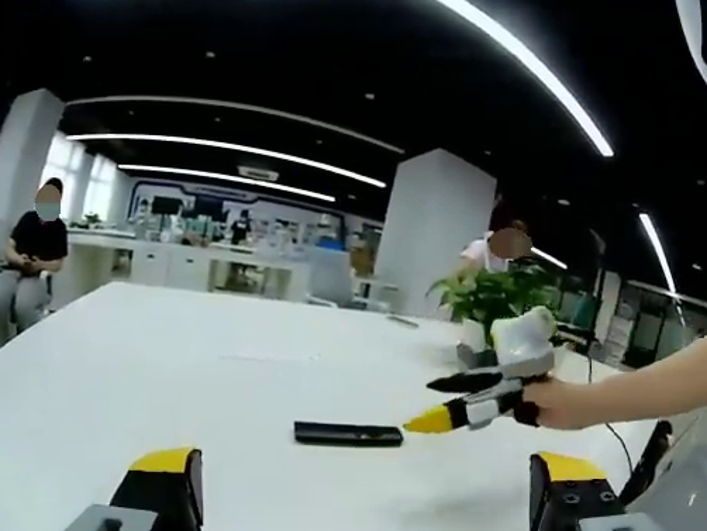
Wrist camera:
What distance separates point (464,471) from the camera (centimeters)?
about 31.1 centimeters
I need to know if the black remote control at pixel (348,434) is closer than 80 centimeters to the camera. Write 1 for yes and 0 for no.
1
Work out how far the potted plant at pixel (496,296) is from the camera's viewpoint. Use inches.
about 29.0 inches
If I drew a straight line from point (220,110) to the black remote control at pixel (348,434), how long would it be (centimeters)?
about 374.4 centimeters
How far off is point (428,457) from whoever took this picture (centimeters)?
about 34.1 centimeters
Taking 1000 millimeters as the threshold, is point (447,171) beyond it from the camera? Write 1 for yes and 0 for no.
1
